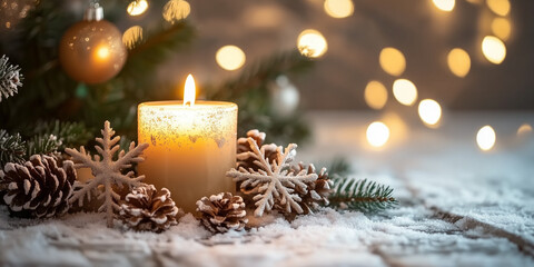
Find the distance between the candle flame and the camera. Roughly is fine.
Approximately 601 millimetres.

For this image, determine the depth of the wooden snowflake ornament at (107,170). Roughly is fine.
Roughly 563 millimetres.

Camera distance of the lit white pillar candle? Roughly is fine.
Approximately 575 millimetres.

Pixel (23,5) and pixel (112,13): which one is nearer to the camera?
pixel (23,5)

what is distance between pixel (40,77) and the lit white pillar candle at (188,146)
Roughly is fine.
It comes to 190 millimetres.

